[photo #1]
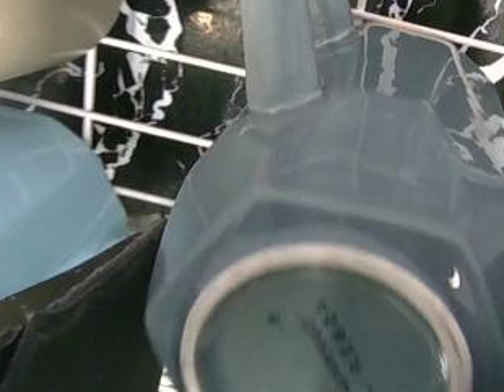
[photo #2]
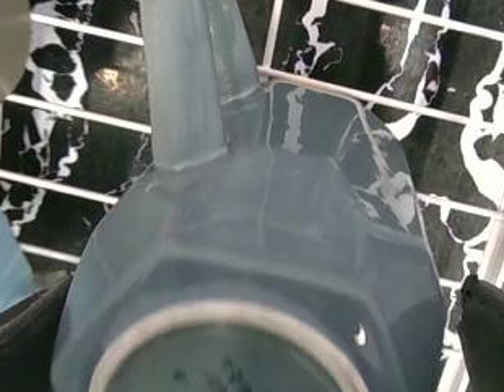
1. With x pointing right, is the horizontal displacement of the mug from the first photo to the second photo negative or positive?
negative
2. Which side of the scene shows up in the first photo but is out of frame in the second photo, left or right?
left
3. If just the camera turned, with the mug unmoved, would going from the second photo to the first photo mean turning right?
no
